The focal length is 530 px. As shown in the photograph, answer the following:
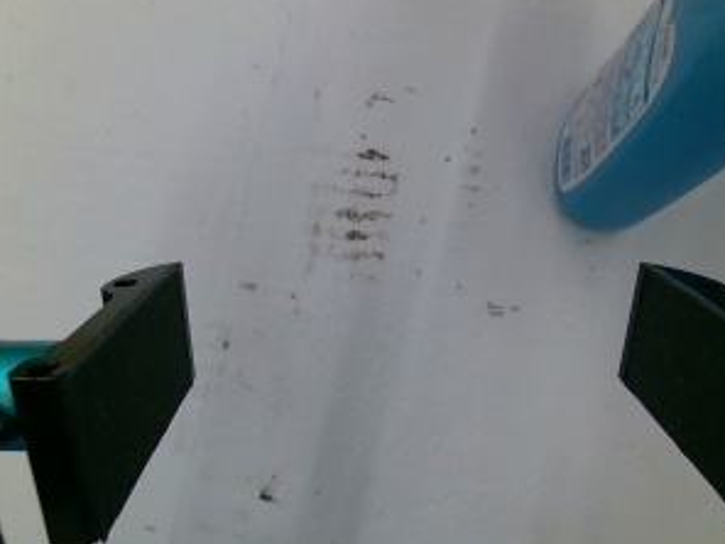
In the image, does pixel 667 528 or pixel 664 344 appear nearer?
pixel 664 344

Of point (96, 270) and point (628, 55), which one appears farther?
point (96, 270)

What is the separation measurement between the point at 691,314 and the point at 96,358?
0.092 meters

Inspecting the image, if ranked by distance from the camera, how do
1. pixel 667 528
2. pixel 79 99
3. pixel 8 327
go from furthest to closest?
1. pixel 79 99
2. pixel 8 327
3. pixel 667 528

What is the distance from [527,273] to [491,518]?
0.120m

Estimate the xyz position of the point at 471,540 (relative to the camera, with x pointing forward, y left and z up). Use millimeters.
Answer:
(246, -51, -125)

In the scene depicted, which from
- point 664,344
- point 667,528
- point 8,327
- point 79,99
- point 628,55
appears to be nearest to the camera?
point 664,344

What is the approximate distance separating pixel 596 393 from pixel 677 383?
0.183 meters

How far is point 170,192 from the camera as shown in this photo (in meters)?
0.284

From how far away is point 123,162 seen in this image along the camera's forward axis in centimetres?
28.7

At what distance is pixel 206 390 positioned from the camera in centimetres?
26.2

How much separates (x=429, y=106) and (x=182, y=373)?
0.227 metres

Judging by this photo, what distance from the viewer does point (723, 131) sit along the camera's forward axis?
0.570ft

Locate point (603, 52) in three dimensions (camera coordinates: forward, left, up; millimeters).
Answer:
(296, -134, 122)

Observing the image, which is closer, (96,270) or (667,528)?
(667,528)

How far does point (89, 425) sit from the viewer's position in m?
0.071

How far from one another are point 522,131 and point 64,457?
27.1cm

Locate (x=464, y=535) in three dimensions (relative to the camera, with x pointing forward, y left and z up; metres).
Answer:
(0.247, -0.048, -0.123)

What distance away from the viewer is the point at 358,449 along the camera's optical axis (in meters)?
0.255

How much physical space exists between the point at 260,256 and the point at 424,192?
3.62 inches

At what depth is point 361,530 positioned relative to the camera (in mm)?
248

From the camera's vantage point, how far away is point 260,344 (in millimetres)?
266

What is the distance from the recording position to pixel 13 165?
288mm
